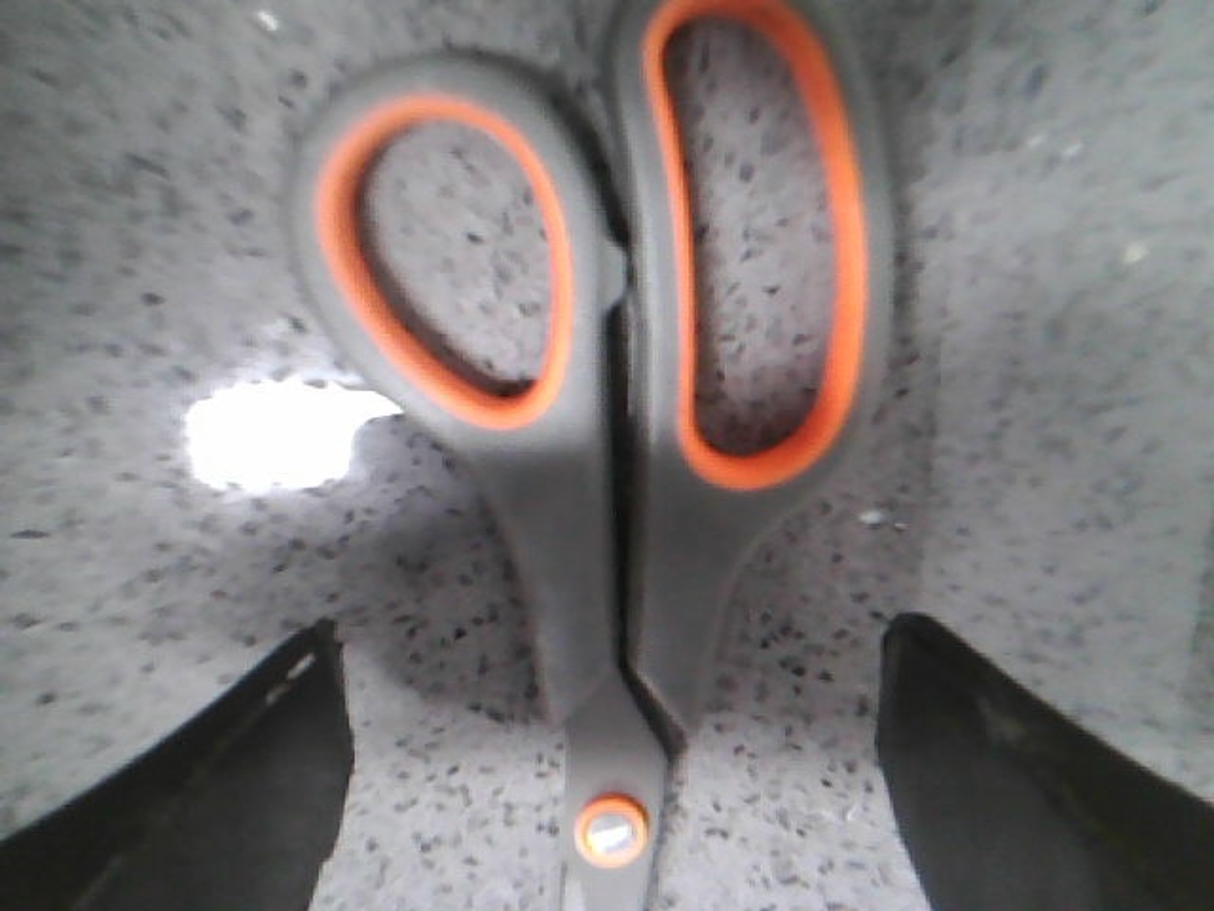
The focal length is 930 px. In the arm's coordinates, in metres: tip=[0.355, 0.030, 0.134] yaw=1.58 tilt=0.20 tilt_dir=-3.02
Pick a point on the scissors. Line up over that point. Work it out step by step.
Scissors: at (626, 568)
Where the gripper would land: (620, 640)
Offset right in the image ≈ 0.001 m
Offset up in the image ≈ 0.009 m
Image right, in the arm's axes = (cos(yaw), sin(yaw)) = (cos(1.58), sin(1.58)) = (-0.009, 1.000)
Image up, in the arm's axes = (-sin(yaw), cos(yaw)) = (-1.000, -0.009)
Move = offset right · image right + offset up · image up = 0.001 · (-0.009, 1.000) + 0.009 · (-1.000, -0.009) = (-0.009, 0.001) m
New position = tip + move = (0.355, 0.030) + (-0.009, 0.001) = (0.346, 0.031) m
Length of the move = √((-0.009)² + 0.001²) = 0.009 m
Lined up already (within 0.02 m)? 0.009 < 0.02, so yes
